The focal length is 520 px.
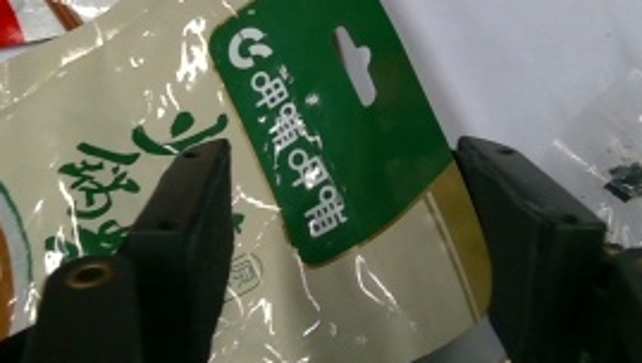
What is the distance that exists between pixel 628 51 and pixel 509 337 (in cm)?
9.2

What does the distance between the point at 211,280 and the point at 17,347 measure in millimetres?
28

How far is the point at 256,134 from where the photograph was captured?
0.14 metres

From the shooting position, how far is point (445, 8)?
145 millimetres

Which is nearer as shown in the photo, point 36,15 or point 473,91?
point 473,91

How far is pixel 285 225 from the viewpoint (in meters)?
0.13

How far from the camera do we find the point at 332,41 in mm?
128

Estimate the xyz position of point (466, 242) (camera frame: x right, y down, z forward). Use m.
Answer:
(0.027, 0.011, 0.100)

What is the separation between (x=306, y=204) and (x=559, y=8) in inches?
3.43

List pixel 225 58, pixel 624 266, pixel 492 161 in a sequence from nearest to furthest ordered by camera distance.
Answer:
pixel 624 266 → pixel 492 161 → pixel 225 58

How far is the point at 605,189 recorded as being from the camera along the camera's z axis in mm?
118

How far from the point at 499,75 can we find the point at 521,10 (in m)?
0.02

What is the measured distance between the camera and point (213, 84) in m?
0.14

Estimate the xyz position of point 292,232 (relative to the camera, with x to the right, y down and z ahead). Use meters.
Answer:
(-0.007, 0.012, 0.126)

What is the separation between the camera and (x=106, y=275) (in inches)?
2.55

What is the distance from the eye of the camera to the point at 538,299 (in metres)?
0.07

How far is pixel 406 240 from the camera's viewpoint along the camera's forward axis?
11.2 cm

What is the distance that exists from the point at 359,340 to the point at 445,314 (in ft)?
0.07

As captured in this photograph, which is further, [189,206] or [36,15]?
[36,15]

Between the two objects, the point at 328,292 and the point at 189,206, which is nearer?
the point at 189,206

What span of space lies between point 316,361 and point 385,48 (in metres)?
0.07

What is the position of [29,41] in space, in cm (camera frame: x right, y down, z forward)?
(-9.7, -4.6, 16.5)

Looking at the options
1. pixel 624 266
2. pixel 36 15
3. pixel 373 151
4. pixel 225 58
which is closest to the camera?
pixel 624 266
